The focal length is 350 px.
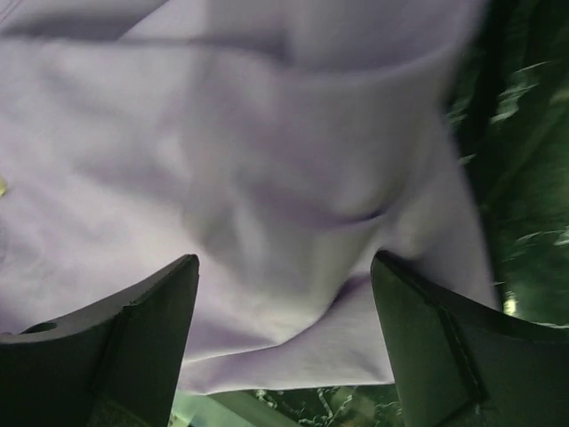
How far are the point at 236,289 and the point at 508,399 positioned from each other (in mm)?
127

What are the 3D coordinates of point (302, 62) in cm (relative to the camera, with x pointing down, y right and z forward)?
(-4.7, 0.4, 10.4)

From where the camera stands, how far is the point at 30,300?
0.30 m

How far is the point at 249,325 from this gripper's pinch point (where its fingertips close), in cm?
5.7

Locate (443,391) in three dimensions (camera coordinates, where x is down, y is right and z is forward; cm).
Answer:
(4.2, 3.7, 8.3)

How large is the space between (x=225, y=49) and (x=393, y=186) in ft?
0.23

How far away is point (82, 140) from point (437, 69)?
0.531 ft

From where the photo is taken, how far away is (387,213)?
0.12 m

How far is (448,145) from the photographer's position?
0.349ft

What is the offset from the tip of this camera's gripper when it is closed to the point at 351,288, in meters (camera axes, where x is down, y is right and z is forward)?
(0.013, 0.030, 0.008)

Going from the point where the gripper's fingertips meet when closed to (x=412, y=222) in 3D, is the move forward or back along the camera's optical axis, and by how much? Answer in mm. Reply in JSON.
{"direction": "back", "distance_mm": 29}

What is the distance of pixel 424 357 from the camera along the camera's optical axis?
94 millimetres

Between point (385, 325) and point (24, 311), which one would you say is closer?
point (385, 325)

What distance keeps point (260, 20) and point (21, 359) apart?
0.10 meters

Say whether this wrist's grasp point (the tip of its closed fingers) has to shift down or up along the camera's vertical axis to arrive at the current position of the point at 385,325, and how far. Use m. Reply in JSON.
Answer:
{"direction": "down", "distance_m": 0.021}

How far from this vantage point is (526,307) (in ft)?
0.46

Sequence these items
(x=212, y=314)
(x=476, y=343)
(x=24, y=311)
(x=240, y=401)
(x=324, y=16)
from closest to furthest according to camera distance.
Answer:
1. (x=476, y=343)
2. (x=324, y=16)
3. (x=212, y=314)
4. (x=24, y=311)
5. (x=240, y=401)

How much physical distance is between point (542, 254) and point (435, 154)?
0.06 metres

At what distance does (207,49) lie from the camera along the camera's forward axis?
4.52 inches

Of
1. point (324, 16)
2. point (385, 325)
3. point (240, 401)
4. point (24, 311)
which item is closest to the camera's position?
point (324, 16)

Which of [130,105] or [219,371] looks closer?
[130,105]

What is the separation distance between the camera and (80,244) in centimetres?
23.4

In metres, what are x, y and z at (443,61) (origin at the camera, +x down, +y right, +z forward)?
(-0.041, 0.041, 0.092)

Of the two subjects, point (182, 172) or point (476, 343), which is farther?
point (182, 172)

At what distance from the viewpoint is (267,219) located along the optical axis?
13.7cm

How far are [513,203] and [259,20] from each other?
0.10 metres

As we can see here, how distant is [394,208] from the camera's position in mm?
118
